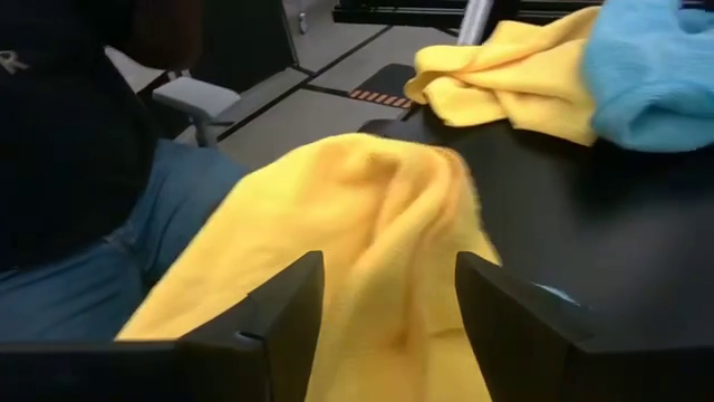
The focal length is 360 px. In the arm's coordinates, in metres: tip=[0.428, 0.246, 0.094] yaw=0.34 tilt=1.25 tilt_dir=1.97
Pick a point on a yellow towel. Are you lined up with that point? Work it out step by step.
Yellow towel: at (368, 212)
Where the gripper would land if it went straight down: (395, 279)
Offset right in the image ≈ -0.007 m
Offset up in the image ≈ 0.030 m
Image right, in the arm's axes = (cos(yaw), sin(yaw)) = (cos(0.34), sin(0.34)) = (0.943, 0.333)
Image up, in the arm's axes = (-sin(yaw), cos(yaw)) = (-0.333, 0.943)
Move = offset right × image right + offset up × image up = -0.007 × (0.943, 0.333) + 0.030 × (-0.333, 0.943) = (-0.017, 0.026) m
Goal = tip + move = (0.428, 0.246) + (-0.017, 0.026) = (0.411, 0.272) m
Length of the move = √((-0.017)² + 0.026²) = 0.031 m
Lined up (within 0.02 m)? 0.031 ≥ 0.02, so no
